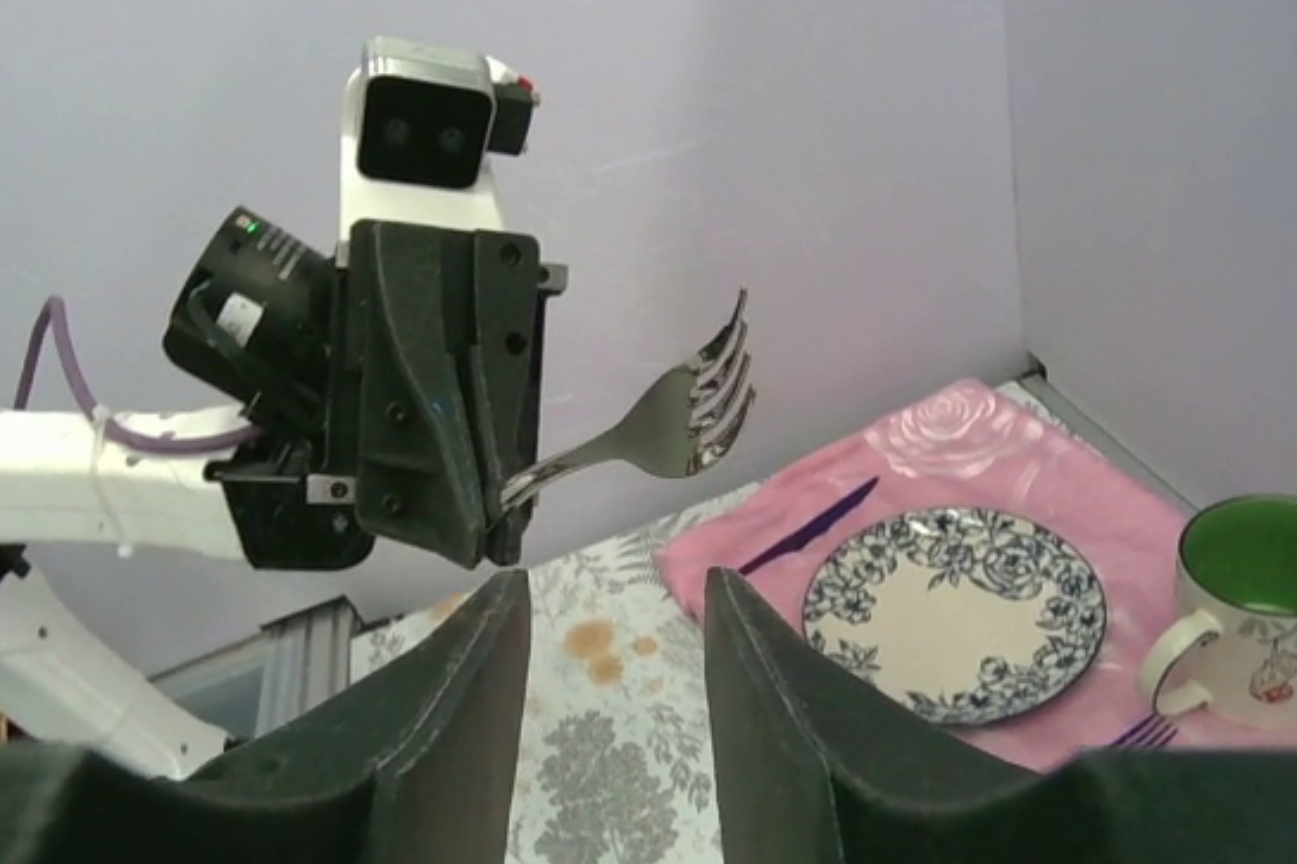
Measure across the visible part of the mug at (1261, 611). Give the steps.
True size ≈ 14.3 cm
Opposite edges: (1241, 722), (1283, 495)
Size in the image = √((1283 − 1241)² + (722 − 495)²) = 231 px
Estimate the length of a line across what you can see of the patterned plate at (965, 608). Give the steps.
True size ≈ 20.9 cm
Opposite edges: (852, 536), (1071, 679)
Size in the image = √((1071 − 852)² + (679 − 536)²) = 262 px
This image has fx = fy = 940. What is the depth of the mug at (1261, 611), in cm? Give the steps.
Depth = focal length × true size ÷ size in the image = 940 × 14.3 ÷ 231 = 58.2 cm
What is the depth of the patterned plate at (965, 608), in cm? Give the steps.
Depth = focal length × true size ÷ size in the image = 940 × 20.9 ÷ 262 = 75.0 cm
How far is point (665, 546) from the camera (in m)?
0.885
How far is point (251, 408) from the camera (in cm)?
38.4
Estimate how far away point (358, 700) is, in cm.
9.2
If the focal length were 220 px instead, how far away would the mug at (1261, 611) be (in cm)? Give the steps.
Depth = focal length × true size ÷ size in the image = 220 × 14.3 ÷ 231 = 13.6 cm
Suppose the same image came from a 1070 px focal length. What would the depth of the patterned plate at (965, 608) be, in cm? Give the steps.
Depth = focal length × true size ÷ size in the image = 1070 × 20.9 ÷ 262 = 85.4 cm
